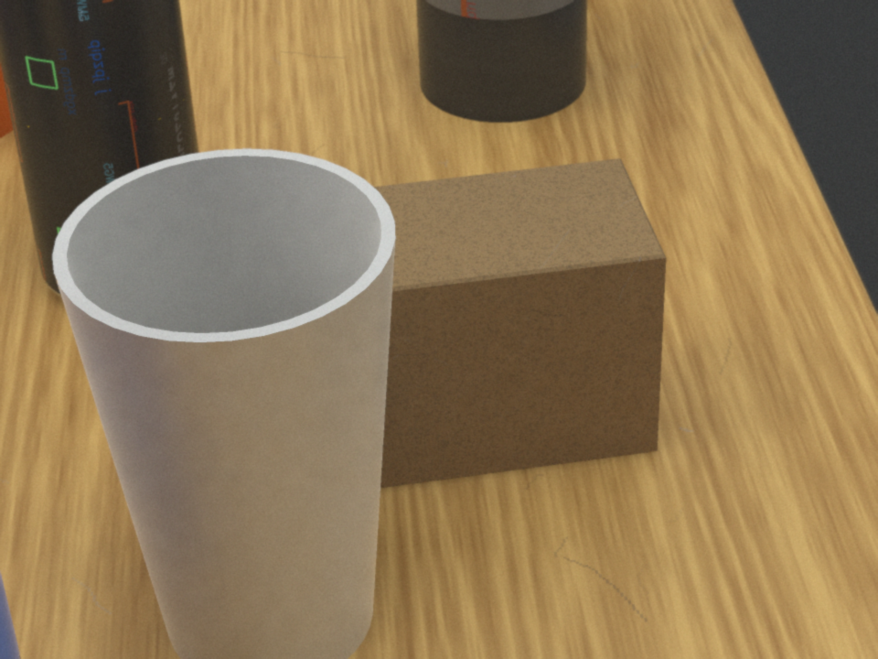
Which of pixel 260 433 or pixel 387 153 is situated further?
pixel 387 153

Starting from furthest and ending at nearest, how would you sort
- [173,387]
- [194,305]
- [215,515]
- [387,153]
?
[387,153] > [194,305] > [215,515] > [173,387]

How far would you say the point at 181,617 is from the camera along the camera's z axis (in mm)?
446

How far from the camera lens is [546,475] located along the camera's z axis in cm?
51.3

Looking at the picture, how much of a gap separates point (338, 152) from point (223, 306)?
0.204 m

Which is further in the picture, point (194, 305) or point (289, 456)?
point (194, 305)

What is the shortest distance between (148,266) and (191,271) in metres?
0.012

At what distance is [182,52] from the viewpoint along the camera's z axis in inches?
21.61

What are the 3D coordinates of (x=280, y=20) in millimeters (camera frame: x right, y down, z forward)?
(-61, -118, 728)

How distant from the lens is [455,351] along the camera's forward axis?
487 mm

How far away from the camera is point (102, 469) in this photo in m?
0.521

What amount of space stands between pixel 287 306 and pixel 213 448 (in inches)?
2.50

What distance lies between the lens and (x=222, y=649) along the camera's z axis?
446mm

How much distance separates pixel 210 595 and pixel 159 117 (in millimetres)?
167

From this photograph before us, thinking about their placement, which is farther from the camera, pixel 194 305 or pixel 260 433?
pixel 194 305

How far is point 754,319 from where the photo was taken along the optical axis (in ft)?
1.856

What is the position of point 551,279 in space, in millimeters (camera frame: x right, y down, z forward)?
(28, -13, 478)

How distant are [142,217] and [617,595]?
5.96 inches

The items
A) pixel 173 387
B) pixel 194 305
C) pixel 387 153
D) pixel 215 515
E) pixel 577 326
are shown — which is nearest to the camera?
pixel 173 387

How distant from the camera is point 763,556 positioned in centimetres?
48.6

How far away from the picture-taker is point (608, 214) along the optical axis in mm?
495

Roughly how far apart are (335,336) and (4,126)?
0.312 metres

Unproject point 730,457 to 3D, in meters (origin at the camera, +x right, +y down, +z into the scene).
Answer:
(0.079, 0.035, 0.517)
